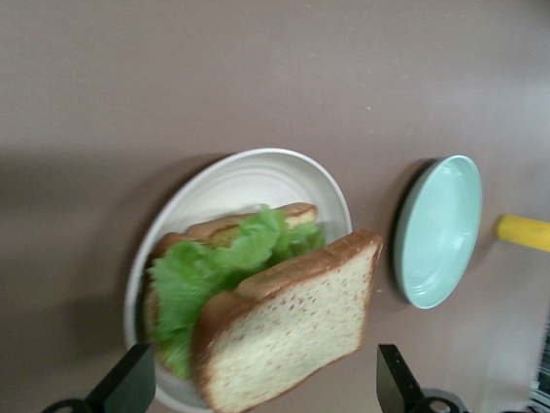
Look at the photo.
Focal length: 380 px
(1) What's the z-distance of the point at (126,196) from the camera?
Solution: Roughly 23.1 cm from the viewpoint.
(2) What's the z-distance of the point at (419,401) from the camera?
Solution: Roughly 10.7 cm from the viewpoint.
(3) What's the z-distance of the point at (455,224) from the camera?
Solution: Roughly 52.1 cm from the viewpoint.
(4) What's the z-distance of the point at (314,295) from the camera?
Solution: Roughly 25.0 cm from the viewpoint.
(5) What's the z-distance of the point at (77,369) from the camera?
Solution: Roughly 23.1 cm from the viewpoint.
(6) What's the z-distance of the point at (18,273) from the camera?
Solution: Roughly 20.2 cm from the viewpoint.
